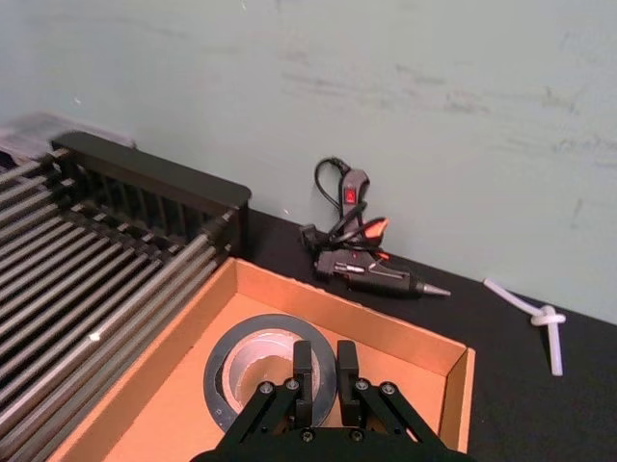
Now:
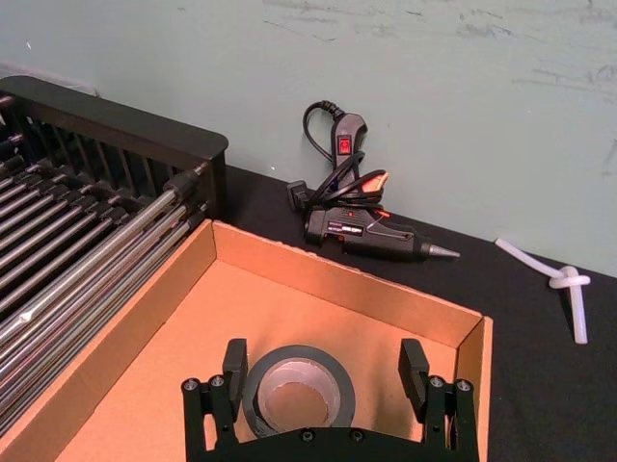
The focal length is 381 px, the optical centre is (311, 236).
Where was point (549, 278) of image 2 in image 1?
[531, 316]
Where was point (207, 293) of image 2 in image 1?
[229, 322]
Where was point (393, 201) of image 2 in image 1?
[393, 242]
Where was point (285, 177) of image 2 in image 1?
[297, 219]
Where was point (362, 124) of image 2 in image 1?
[366, 178]
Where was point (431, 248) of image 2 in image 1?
[425, 287]
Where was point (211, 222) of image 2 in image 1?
[234, 260]
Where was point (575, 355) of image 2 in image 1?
[551, 386]
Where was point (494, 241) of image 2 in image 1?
[482, 281]
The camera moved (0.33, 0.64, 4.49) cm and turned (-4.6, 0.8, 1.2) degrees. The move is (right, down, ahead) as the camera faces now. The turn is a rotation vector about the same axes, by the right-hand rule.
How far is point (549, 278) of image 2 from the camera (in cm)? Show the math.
In image 1: (531, 316)
Lens distortion: small
Corrected for the turn = (531, 316) rotated by (4.6, -0.8, -1.2) degrees = (522, 280)
Parallax in x = 522 - 549 = -27 px
Pixels from centre = 522 - 311 = 211 px
Depth = (focal length × move right - pixels from centre × move ahead) / parallax = (381 × 0.33 - 211 × 4.49) / (-27) = (125.73 - 947.39) / (-27) = -821.66 / (-27) = 30.4 cm
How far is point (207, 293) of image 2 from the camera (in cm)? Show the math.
In image 1: (229, 322)
Lens distortion: small
Corrected for the turn = (229, 322) rotated by (4.6, -0.8, -1.2) degrees = (226, 292)
Parallax in x = 226 - 207 = 19 px
Pixels from centre = 226 - 311 = -85 px
Depth = (focal length × move right - pixels from centre × move ahead) / parallax = (381 × 0.33 - (-85) × 4.49) / 19 = (125.73 - (-381.65)) / 19 = 507.38 / 19 = 26.7 cm
